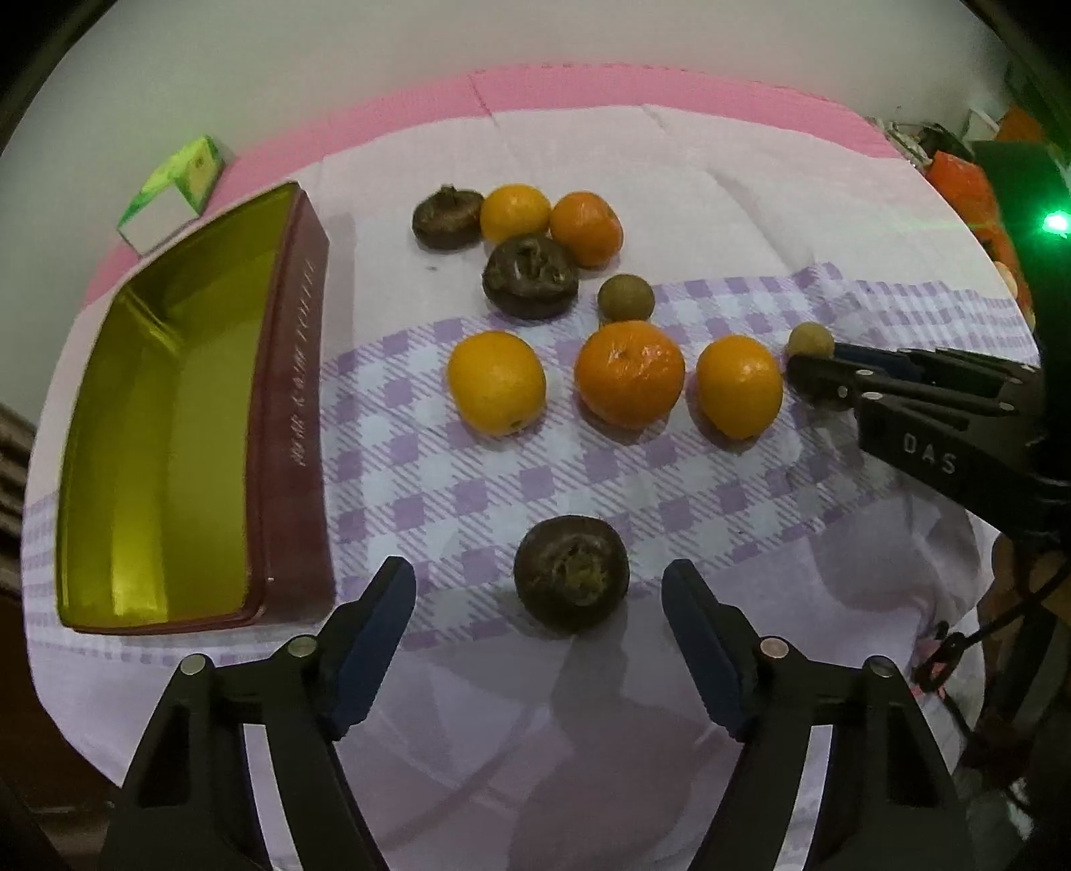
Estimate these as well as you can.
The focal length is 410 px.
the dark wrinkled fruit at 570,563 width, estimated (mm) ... 39
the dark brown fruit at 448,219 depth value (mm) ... 200
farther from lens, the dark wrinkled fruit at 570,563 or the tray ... tray
